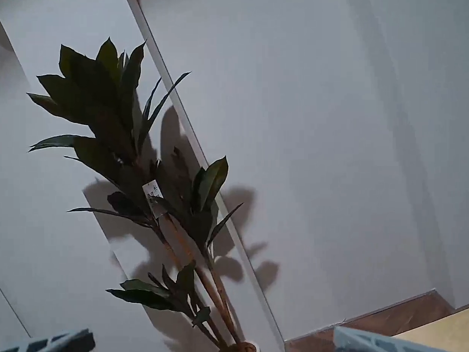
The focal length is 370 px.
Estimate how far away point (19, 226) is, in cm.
175.7
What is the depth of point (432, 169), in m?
1.36
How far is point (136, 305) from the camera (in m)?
1.84
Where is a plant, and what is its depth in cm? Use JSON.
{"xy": [92, 93], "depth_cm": 107.4}
